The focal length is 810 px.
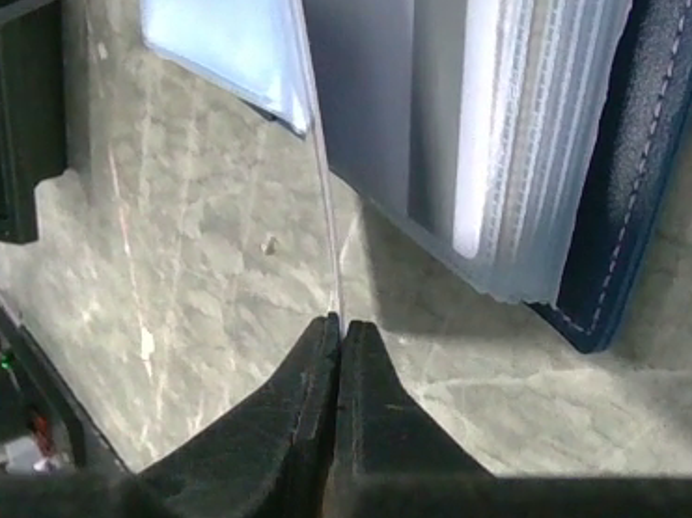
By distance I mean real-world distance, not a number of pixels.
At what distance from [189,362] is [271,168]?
128mm

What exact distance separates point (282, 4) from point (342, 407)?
3.66 inches

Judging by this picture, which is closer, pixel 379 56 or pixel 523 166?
pixel 523 166

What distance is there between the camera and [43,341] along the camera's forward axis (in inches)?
22.01

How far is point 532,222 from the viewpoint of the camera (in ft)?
0.396

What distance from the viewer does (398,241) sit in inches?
6.95

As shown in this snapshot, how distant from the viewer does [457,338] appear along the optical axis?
0.559 ft

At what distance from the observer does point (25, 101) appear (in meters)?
0.313

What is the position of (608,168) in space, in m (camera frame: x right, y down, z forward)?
(0.039, -0.013, 0.118)

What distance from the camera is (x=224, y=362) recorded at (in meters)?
0.286

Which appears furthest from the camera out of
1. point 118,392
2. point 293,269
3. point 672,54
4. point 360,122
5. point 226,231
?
point 118,392

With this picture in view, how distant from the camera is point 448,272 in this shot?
16.6 centimetres

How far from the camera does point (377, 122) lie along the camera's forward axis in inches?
5.69

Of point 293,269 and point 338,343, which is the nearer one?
point 338,343

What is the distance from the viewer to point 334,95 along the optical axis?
158 millimetres

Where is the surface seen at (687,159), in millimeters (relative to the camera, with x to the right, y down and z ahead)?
(48, -14, 112)

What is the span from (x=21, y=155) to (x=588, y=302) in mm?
261

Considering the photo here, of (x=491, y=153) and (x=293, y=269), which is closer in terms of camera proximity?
(x=491, y=153)

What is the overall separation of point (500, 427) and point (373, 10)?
0.290ft

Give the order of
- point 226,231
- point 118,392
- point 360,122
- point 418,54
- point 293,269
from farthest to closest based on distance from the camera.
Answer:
point 118,392
point 226,231
point 293,269
point 360,122
point 418,54

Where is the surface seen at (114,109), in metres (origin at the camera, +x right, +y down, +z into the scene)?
(-0.084, -0.054, 0.294)

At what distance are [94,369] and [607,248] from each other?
384 millimetres

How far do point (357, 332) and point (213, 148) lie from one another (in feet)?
0.391
